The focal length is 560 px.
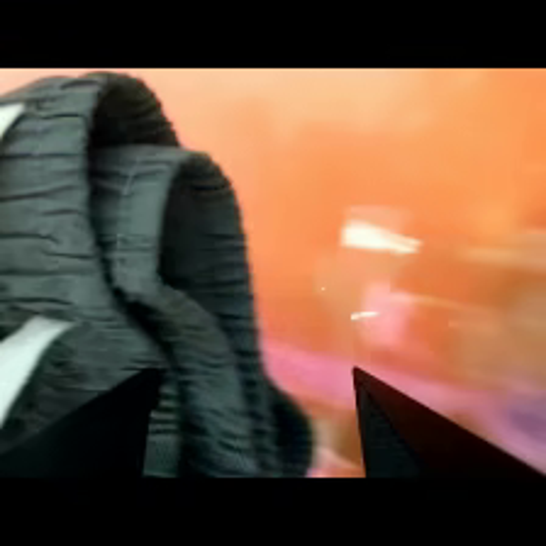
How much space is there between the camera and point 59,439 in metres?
0.116

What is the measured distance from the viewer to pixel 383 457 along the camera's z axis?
0.453 ft

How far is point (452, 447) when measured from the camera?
4.48 inches

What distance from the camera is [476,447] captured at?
0.114 m

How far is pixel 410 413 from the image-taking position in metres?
0.131

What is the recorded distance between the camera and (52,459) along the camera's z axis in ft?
0.354

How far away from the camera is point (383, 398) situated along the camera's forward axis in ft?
0.461

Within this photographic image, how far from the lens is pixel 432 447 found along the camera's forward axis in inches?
4.51
